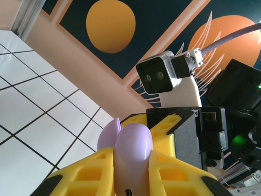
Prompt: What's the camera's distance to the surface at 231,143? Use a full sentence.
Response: From the look of it, the surface at 231,143 is 22.7 cm from the camera.

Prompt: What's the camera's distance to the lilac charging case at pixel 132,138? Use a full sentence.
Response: From the look of it, the lilac charging case at pixel 132,138 is 8.6 cm from the camera.

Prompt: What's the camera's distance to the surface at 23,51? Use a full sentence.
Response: From the look of it, the surface at 23,51 is 50.6 cm from the camera.

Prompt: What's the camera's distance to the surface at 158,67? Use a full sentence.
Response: From the look of it, the surface at 158,67 is 17.3 cm from the camera.

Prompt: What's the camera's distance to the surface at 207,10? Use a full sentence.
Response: From the look of it, the surface at 207,10 is 50.2 cm from the camera.

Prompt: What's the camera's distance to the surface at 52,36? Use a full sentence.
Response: From the look of it, the surface at 52,36 is 60.1 cm from the camera.

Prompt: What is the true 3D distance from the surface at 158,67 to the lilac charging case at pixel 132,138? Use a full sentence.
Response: The estimated distance from the lilac charging case at pixel 132,138 to the surface at 158,67 is 10.7 cm.

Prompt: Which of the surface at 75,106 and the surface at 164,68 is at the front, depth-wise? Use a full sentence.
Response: Of the two, the surface at 75,106 and the surface at 164,68, the one nearest the camera is the surface at 164,68.

